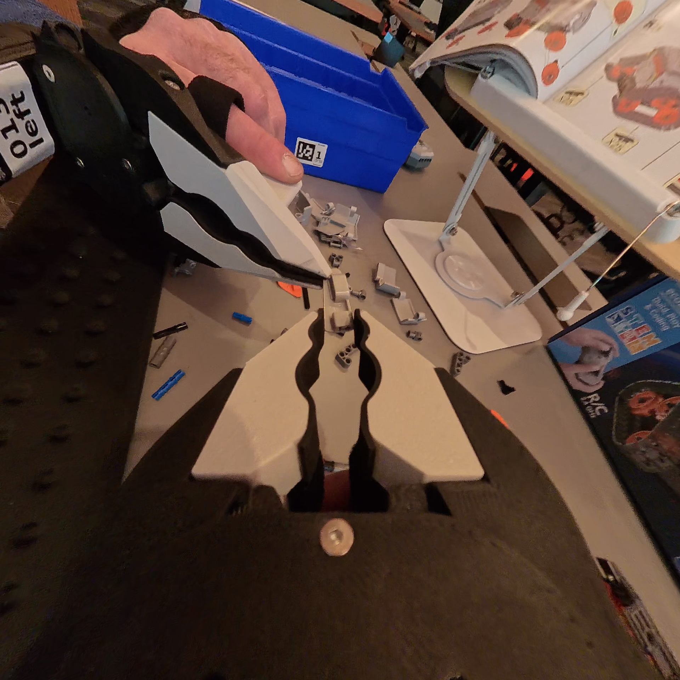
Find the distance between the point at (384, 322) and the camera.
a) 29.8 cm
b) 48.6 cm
a) 29.8 cm
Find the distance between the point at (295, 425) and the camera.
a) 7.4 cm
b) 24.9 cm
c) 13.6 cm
a) 7.4 cm
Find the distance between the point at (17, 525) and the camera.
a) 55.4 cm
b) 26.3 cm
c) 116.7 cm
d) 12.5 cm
d) 12.5 cm
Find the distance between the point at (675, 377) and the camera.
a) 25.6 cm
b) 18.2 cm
a) 25.6 cm
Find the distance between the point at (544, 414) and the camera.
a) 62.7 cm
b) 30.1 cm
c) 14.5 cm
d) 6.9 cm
b) 30.1 cm
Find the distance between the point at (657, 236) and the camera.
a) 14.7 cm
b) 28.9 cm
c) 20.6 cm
c) 20.6 cm
